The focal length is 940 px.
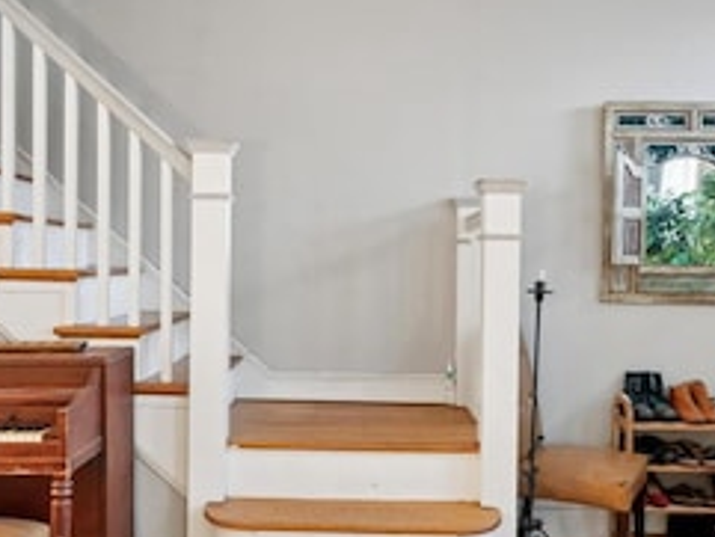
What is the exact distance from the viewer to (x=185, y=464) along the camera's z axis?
3226 millimetres

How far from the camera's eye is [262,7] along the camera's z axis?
4217mm

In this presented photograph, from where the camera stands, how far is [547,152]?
4.25m

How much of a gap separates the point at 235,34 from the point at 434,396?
1852mm

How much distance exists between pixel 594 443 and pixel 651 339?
53 centimetres

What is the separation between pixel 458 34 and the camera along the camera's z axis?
4237mm

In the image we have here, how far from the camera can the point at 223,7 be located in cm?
421

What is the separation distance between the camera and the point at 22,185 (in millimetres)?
3845

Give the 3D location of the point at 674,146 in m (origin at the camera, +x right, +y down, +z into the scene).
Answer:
(1.41, -0.54, 4.21)

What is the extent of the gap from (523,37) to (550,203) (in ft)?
2.49

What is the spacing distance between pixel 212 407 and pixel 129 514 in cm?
47

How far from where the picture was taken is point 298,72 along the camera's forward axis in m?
4.23

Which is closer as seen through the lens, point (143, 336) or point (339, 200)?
point (143, 336)

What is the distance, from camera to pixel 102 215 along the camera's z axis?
3.11m

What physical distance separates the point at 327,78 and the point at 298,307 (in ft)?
3.42

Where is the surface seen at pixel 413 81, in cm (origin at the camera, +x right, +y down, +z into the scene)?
(25, -85, 424)

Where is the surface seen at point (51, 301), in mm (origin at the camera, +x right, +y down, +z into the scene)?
(-1058, 112, 3215)

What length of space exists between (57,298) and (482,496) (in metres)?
1.60

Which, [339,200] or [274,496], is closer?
[274,496]

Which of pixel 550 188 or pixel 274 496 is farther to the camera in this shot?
pixel 550 188

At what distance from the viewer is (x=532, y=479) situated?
368 centimetres
